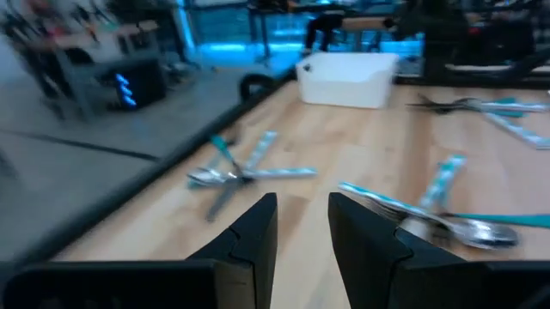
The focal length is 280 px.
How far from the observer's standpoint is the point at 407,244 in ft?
0.215

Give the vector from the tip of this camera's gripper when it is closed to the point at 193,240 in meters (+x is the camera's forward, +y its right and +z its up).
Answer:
(0.199, -0.103, -0.074)

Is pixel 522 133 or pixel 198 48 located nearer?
pixel 522 133

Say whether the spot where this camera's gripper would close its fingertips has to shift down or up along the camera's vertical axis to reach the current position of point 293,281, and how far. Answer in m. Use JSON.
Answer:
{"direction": "down", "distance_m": 0.095}

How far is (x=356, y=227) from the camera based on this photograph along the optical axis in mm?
77

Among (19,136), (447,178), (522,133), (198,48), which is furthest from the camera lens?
(198,48)

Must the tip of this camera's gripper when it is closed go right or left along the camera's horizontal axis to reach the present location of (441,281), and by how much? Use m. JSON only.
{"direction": "right", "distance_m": 0.016}

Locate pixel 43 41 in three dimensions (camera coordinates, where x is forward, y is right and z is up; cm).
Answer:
(274.7, -233.7, 115.6)

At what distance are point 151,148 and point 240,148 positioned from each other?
222.1cm

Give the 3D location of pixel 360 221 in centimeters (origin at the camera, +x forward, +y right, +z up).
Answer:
(8.0, 2.4, -1.8)

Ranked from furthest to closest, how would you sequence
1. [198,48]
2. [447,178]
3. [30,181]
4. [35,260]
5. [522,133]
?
[198,48]
[30,181]
[522,133]
[447,178]
[35,260]

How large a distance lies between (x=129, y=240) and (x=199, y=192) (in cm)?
10.2

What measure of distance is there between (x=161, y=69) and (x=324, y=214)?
3.766 m

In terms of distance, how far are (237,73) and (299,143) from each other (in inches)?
160.82

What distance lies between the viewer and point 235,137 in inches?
20.09

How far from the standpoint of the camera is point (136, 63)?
3.243 m

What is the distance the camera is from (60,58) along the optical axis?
2.813 m

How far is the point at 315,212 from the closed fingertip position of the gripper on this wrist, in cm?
22.6

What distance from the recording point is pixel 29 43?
282.1cm

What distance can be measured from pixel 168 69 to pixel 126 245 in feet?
13.763

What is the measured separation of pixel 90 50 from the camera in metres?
3.018

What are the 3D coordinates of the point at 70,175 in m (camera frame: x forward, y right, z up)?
(2.192, -1.653, -0.144)

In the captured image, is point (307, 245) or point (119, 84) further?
point (119, 84)

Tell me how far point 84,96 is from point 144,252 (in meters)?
3.562

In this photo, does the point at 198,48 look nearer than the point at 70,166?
No

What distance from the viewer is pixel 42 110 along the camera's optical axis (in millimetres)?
3606

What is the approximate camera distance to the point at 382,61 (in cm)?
61.7
